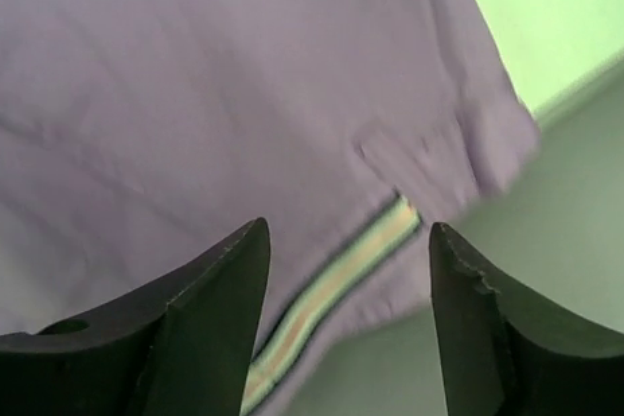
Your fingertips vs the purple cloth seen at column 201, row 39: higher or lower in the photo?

lower

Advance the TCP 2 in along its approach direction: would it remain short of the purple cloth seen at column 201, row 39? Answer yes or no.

yes

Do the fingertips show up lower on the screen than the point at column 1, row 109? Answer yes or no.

yes

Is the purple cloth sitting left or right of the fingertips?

left

